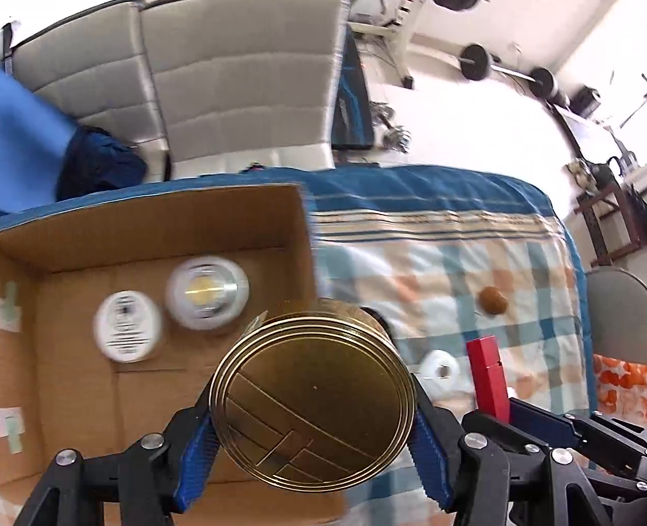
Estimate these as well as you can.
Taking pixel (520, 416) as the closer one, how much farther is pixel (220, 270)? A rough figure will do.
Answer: 110 millimeters
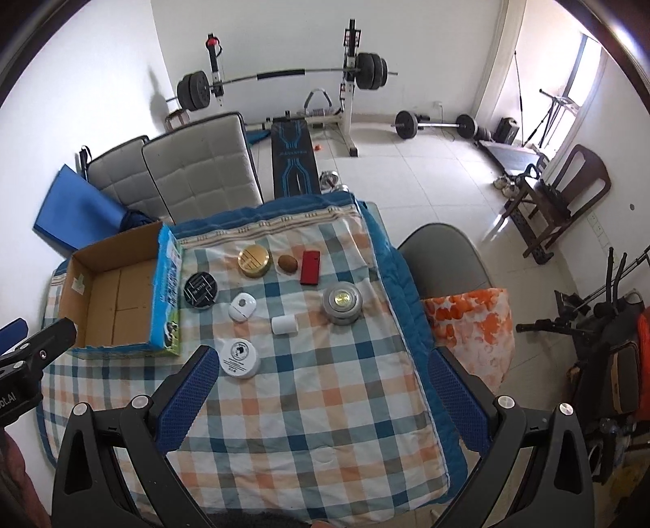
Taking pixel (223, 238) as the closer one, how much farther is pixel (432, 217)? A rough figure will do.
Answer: 986 millimeters
